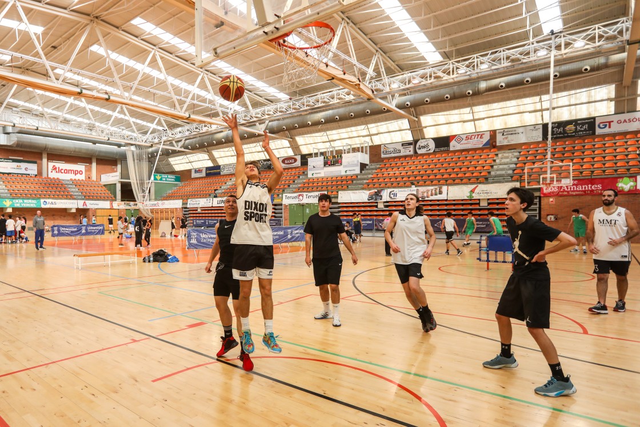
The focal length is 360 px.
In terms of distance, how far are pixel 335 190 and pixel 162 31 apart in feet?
44.6

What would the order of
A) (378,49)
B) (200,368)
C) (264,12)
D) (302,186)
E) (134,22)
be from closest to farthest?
(200,368)
(264,12)
(134,22)
(378,49)
(302,186)

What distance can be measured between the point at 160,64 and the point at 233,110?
224 inches

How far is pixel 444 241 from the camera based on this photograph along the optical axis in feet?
61.4

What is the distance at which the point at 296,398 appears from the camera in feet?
8.81

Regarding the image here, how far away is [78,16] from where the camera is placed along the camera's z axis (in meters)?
13.9

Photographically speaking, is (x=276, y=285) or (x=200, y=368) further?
(x=276, y=285)

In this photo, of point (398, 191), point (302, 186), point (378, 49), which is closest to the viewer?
point (378, 49)

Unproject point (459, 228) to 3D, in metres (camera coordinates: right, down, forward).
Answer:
(7.42, 0.82, 19.06)

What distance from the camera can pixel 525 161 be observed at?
19406 millimetres

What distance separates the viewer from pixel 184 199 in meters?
32.8

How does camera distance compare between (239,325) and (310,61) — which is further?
(310,61)

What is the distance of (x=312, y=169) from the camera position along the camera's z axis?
26594mm

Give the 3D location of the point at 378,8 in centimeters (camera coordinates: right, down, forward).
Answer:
(233, -823, 1445)

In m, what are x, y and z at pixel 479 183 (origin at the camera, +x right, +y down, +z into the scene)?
(8.40, -1.57, 18.95)

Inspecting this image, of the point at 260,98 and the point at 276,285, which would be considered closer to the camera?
the point at 276,285

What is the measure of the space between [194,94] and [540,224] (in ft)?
77.4

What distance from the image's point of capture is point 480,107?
2141 centimetres

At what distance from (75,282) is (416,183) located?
17814 millimetres

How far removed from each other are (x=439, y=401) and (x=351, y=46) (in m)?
13.3

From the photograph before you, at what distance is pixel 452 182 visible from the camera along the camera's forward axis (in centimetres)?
2025

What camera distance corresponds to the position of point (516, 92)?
65.6 feet

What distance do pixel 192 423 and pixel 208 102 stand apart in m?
25.1
